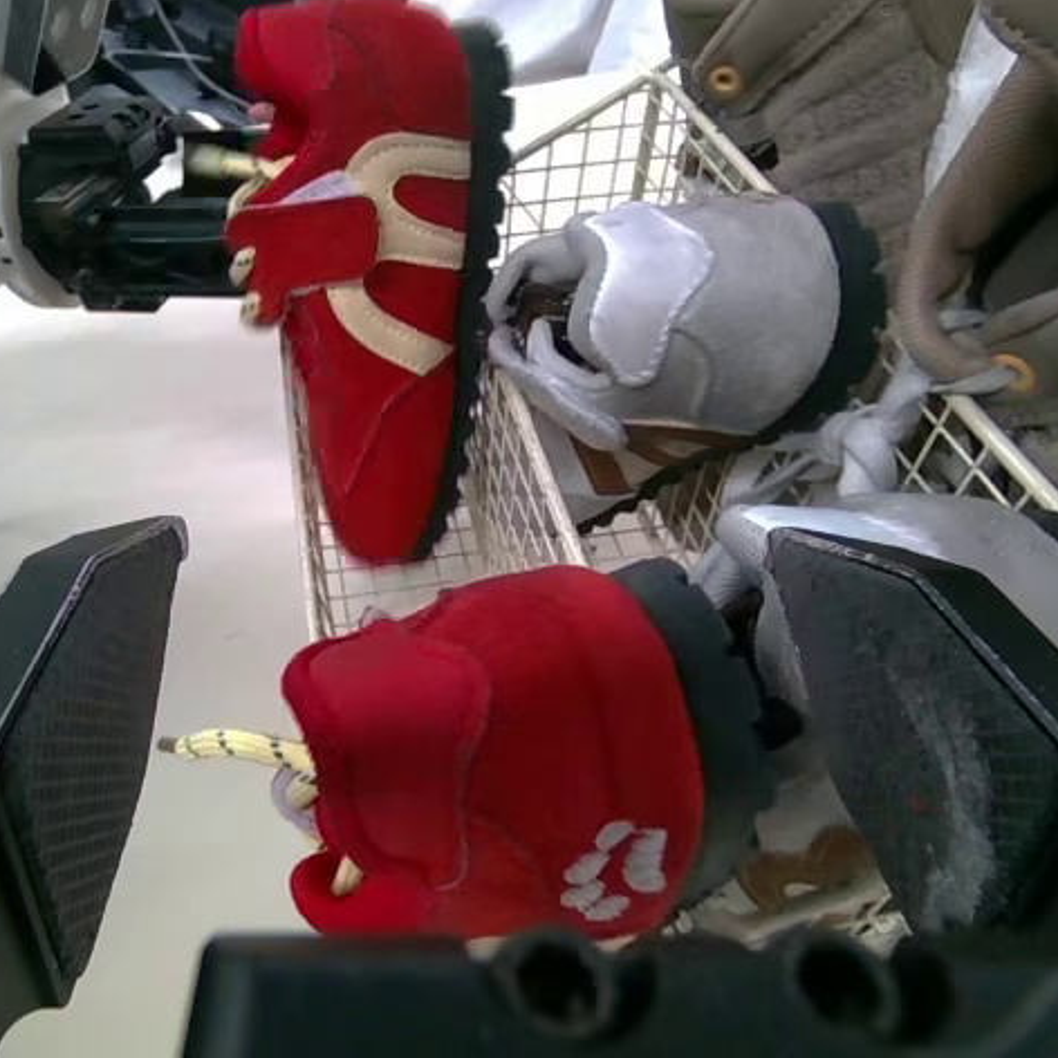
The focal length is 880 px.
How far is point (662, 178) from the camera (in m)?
0.310
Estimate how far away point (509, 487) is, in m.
0.257
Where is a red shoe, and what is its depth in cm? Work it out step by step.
Location: (364, 249)
Opposite edges: (236, 270), (484, 285)
Apparent span = √((484 - 236)² + (285 - 270)²) = 248 px
Real span ≈ 6.6 cm
Distance from the camera = focal length · real span / apparent span = 880 · 6.6 / 248 = 23.4 cm
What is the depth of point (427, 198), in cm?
22.3
